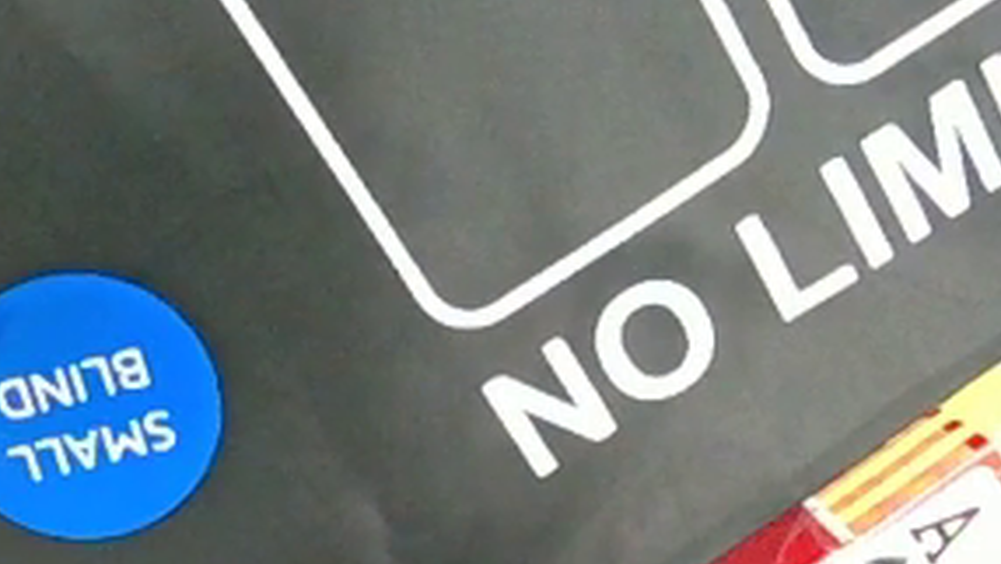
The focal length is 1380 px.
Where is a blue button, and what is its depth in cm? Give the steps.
Location: (82, 404)
Edge pixels: (82, 274), (82, 537)
Apparent size = 537 - 274 = 263 px
Actual size ~ 4.8 cm
Distance from the camera = focal length * actual size / apparent size = 1380 * 4.8 / 263 = 25.2 cm
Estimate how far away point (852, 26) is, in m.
0.239
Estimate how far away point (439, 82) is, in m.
0.235
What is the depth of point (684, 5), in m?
0.235
